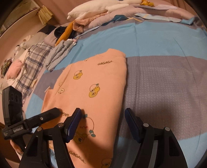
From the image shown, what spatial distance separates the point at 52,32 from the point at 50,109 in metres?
1.121

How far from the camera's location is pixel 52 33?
2.247ft

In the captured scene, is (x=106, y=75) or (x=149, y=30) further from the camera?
(x=149, y=30)

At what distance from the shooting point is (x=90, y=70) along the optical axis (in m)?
0.160

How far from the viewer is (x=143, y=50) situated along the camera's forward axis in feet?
0.527

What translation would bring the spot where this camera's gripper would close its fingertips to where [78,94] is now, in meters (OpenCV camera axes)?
(-0.046, -0.026, 0.009)

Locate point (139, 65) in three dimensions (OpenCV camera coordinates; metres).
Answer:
(0.072, -0.047, 0.143)

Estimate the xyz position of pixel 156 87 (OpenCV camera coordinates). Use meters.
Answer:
(0.085, -0.003, 0.108)

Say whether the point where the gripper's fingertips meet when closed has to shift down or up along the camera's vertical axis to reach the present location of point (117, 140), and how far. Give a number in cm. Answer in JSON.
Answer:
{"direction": "down", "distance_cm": 3.7}

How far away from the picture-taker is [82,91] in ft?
0.454

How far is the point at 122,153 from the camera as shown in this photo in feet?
0.271

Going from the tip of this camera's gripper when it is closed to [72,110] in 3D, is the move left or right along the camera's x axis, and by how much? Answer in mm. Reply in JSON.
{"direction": "left", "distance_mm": 53}

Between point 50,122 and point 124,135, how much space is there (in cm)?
13.8

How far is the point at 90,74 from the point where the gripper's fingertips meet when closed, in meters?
0.074

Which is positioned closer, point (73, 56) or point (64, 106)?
point (64, 106)

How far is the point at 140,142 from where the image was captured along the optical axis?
5.9 cm

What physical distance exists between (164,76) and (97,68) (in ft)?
0.421

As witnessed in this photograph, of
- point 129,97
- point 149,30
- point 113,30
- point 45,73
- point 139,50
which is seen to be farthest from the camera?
point 45,73

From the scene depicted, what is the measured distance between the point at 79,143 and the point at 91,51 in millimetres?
271

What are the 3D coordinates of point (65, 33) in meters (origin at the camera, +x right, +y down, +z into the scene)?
(-0.305, -0.455, 0.483)

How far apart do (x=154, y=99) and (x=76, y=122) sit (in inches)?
4.48

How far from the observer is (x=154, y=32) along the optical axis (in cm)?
17.5

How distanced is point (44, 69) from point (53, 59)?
0.828 ft

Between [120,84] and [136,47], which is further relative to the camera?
[136,47]

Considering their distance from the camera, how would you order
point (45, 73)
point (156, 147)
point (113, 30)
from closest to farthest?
point (156, 147) < point (113, 30) < point (45, 73)

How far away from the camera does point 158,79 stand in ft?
0.362

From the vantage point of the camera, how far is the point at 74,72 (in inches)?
7.10
